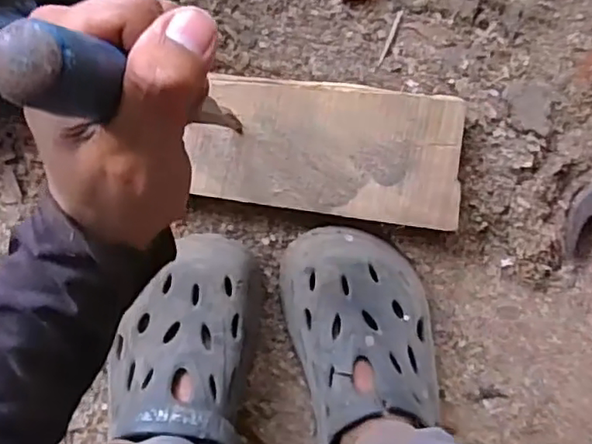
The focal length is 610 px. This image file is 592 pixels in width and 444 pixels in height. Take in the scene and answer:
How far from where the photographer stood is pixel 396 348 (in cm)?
51.5

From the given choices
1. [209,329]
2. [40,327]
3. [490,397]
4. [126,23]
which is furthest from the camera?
[490,397]

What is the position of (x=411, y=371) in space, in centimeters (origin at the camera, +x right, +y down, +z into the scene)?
(9.6, 12.3, 51.6)

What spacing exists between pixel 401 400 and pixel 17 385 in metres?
0.320

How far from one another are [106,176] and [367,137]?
332mm

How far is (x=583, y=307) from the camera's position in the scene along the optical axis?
0.569m

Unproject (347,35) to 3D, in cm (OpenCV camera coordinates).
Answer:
(4.6, -16.6, 53.4)

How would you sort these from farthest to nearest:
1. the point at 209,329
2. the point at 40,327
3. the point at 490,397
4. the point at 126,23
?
the point at 490,397
the point at 209,329
the point at 40,327
the point at 126,23

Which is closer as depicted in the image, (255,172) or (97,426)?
(255,172)

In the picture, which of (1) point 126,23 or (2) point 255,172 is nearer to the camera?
(1) point 126,23

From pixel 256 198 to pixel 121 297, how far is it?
246 mm

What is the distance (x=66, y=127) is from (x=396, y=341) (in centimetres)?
37.4

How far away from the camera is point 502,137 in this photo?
0.544 metres

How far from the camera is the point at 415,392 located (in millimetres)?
509

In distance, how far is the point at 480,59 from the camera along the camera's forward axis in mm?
536

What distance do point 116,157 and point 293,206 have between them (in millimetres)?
313

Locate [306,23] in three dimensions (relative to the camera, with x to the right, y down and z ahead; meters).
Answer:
(0.010, -0.177, 0.534)

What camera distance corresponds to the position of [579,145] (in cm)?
55.4

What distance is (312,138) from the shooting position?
0.509 meters

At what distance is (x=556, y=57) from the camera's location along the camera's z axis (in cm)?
54.3

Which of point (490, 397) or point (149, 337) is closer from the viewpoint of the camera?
point (149, 337)

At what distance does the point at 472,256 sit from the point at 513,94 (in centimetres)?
15.0

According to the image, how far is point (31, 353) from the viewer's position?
9.91 inches
